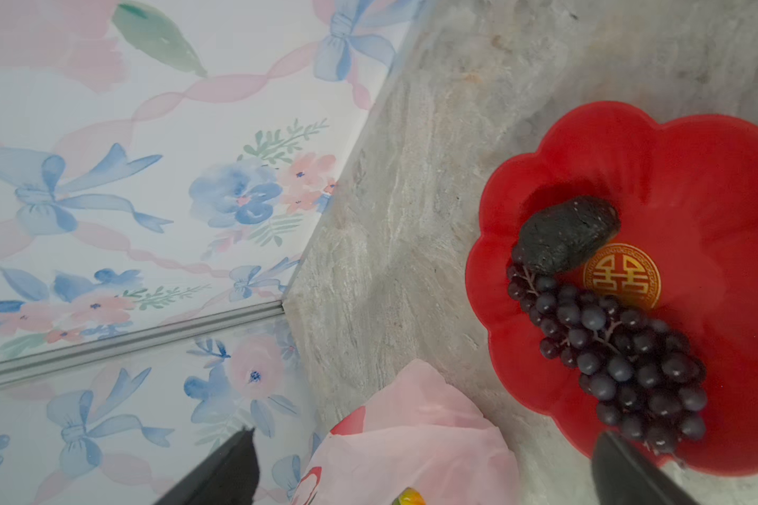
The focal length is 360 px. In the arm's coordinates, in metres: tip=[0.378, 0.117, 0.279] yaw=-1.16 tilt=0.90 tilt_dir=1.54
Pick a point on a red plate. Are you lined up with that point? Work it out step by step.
Red plate: at (715, 255)
Where the gripper would land, going straight down: (682, 288)
Error right in the image ≈ 0.018 m
Error up in the image ≈ 0.026 m
Image right, in the arm's axes = (cos(yaw), sin(yaw)) = (cos(-1.16), sin(-1.16)) = (0.399, -0.917)
Image up, in the arm's axes = (-sin(yaw), cos(yaw)) = (0.917, 0.399)
Move = error right · image right + error up · image up = 0.018 · (0.399, -0.917) + 0.026 · (0.917, 0.399) = (0.031, -0.006) m
Goal = tip + move = (0.378, 0.117) + (0.031, -0.006) = (0.409, 0.111) m
Distance to move = √(0.031² + (-0.006)²) = 0.032 m
Lined up (within 0.02 m)? 0.032 ≥ 0.02, so no
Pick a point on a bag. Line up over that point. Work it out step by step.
Bag: at (437, 452)
Where the gripper would land, going straight down: (682, 288)
Error right in the image ≈ -0.130 m
Error up in the image ≈ -0.131 m
Image right, in the arm's axes = (cos(yaw), sin(yaw)) = (cos(-1.16), sin(-1.16)) = (0.399, -0.917)
Image up, in the arm's axes = (-sin(yaw), cos(yaw)) = (0.917, 0.399)
Move = error right · image right + error up · image up = -0.130 · (0.399, -0.917) + (-0.131) · (0.917, 0.399) = (-0.172, 0.067) m
Goal = tip + move = (0.378, 0.117) + (-0.172, 0.067) = (0.206, 0.184) m
Distance to move = √((-0.172)² + 0.067²) = 0.185 m
Lined up to begin with (within 0.02 m)? 0.185 ≥ 0.02, so no
